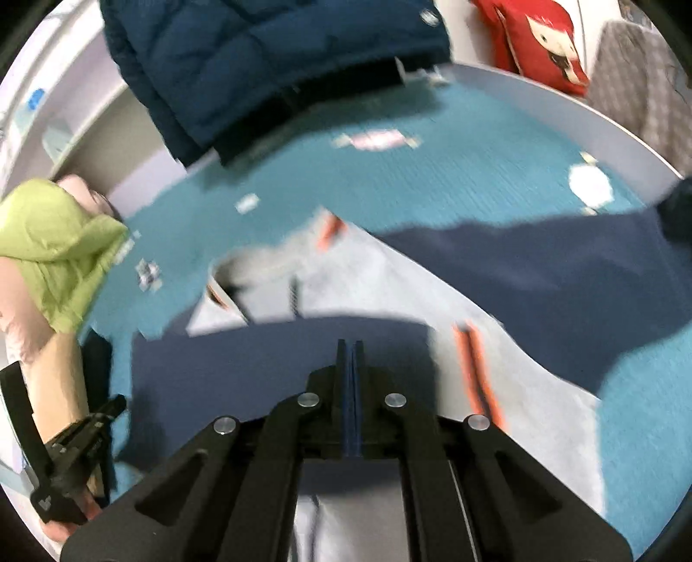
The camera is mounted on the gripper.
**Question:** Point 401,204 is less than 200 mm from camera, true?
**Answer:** No.

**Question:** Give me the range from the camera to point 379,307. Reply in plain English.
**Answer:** Maybe 233 mm.

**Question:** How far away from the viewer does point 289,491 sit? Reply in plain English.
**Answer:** Around 48 mm.

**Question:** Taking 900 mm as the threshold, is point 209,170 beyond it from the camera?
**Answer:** No.

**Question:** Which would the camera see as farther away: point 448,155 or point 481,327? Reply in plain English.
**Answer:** Looks like point 448,155.

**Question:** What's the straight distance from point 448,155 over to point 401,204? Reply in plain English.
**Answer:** Roughly 136 mm in a straight line.

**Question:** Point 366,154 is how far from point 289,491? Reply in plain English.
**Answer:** It comes to 467 mm.

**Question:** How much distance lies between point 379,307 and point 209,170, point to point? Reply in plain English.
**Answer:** Somewhere around 703 mm.

